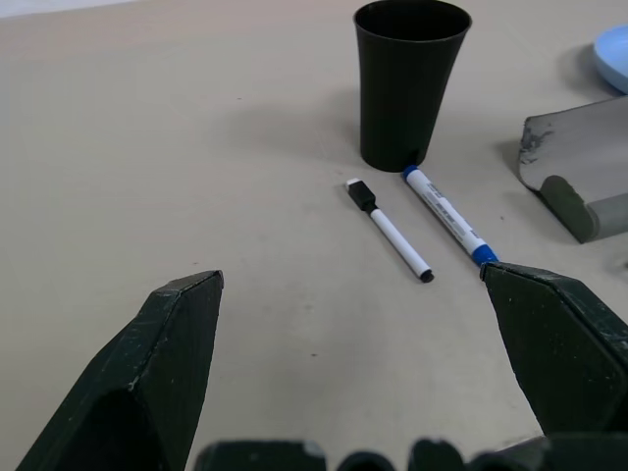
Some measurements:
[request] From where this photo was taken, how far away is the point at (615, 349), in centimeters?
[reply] I'd say 6.1 cm.
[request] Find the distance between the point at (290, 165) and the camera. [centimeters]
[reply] Approximately 32.8 cm.
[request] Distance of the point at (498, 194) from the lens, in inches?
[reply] Roughly 11.9 in from the viewpoint.
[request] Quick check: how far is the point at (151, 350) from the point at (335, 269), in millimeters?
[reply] Somewhere around 201 mm.
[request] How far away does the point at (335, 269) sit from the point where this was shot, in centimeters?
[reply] It's roughly 26.0 cm from the lens.
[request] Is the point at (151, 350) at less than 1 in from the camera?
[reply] no
